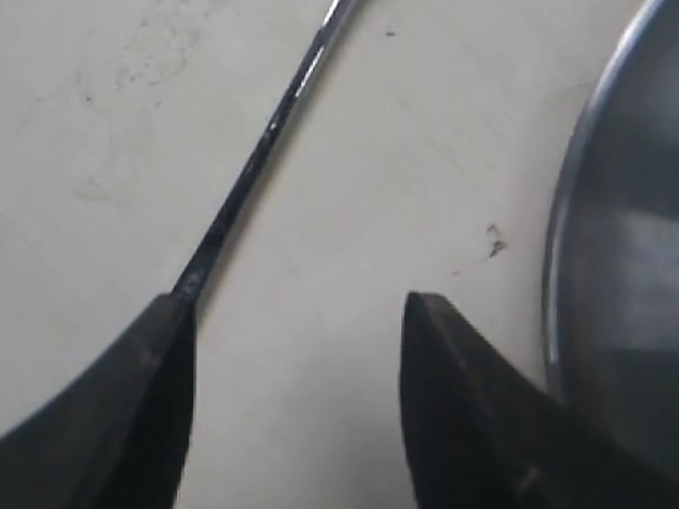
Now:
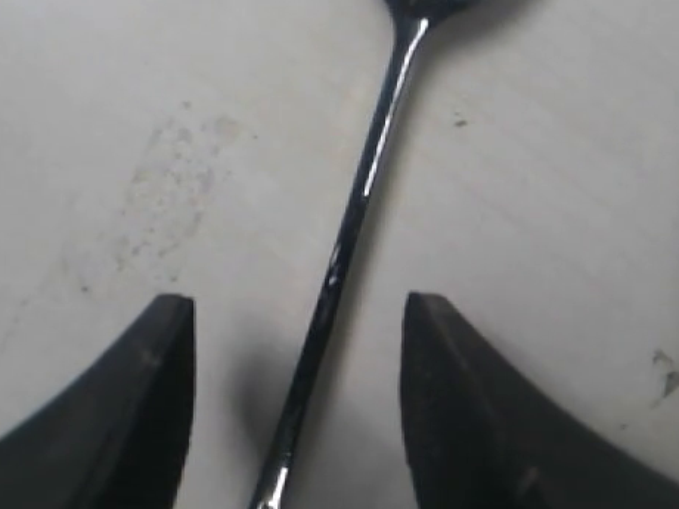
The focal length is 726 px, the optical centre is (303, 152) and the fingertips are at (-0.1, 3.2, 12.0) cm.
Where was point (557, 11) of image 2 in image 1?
out of view
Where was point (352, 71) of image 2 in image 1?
out of view
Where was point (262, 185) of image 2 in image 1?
[235, 47]
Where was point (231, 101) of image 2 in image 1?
out of view
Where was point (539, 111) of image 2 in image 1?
[448, 37]
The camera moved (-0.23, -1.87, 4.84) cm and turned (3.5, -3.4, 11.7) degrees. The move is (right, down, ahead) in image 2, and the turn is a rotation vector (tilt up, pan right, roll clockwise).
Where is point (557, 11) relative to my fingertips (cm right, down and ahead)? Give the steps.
Same point in image 1: out of view, so can't triangulate
Depth ≈ 13.7 cm
Right of the camera = (x - centre x) × depth / focal length = (557 - 303) × 13.7 / 726 = 4.8 cm
Down from the camera = (y - centre y) × depth / focal length = (11 - 152) × 13.7 / 726 = -2.7 cm
Offset = (right, down, depth) - fingertips = (4.8, -2.7, 13.7) - (-0.1, 3.2, 12.0) = (4.9, -5.9, 1.7) cm
Is that point where the fingertips would close? no
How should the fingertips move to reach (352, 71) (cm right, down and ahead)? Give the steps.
Same point in image 1: out of view, so can't triangulate
Depth ≈ 13.9 cm
Right of the camera = (x - centre x) × depth / focal length = (352 - 303) × 13.9 / 726 = 0.9 cm
Down from the camera = (y - centre y) × depth / focal length = (71 - 152) × 13.9 / 726 = -1.6 cm
Offset = (right, down, depth) - fingertips = (0.9, -1.6, 13.9) - (-0.1, 3.2, 12.0) = (1.0, -4.8, 1.9) cm
Is that point where the fingertips would close? no
